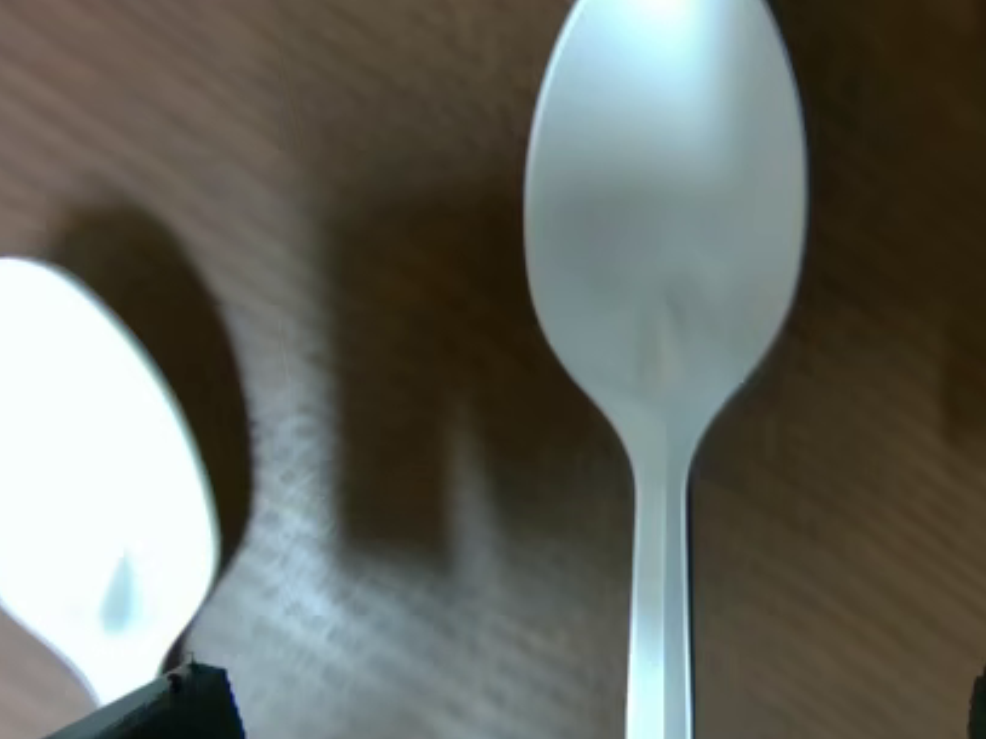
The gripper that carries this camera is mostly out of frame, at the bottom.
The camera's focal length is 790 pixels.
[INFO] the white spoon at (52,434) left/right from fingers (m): left: 0.08
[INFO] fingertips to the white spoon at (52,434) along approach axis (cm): 3
